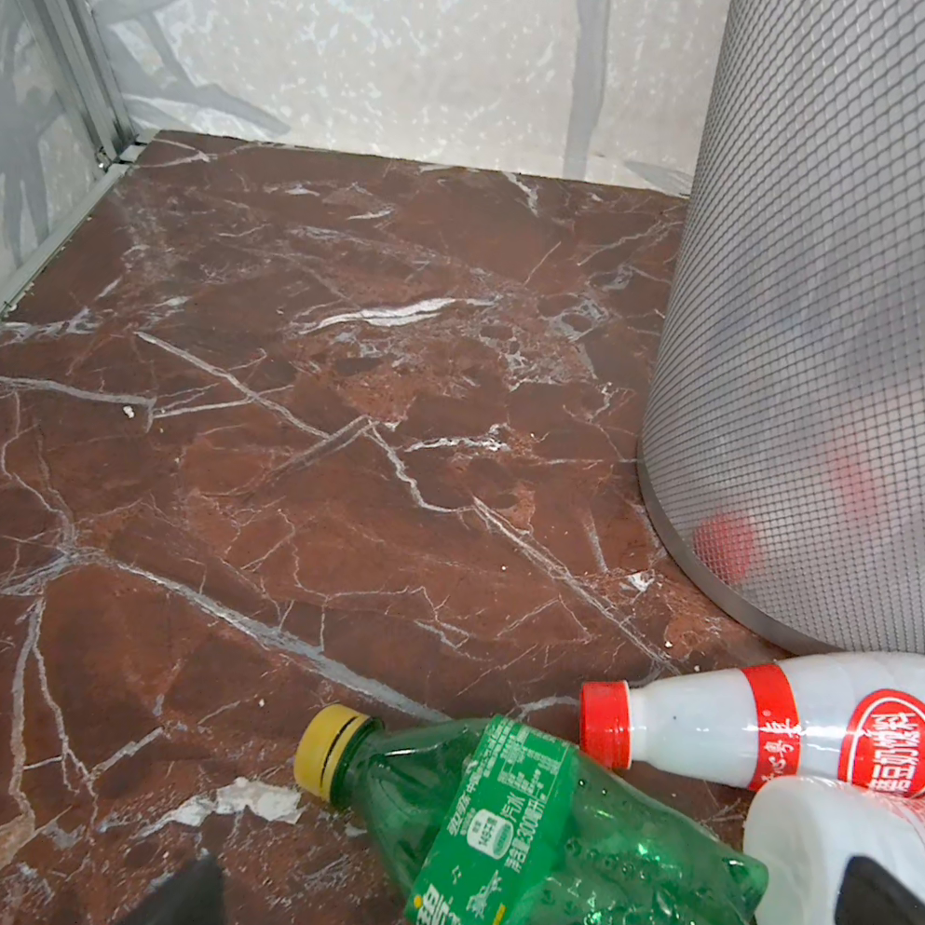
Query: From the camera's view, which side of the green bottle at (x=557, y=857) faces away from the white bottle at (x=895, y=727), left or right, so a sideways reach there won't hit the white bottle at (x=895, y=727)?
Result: Left.
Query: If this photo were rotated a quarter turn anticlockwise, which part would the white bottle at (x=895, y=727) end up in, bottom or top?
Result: Top.
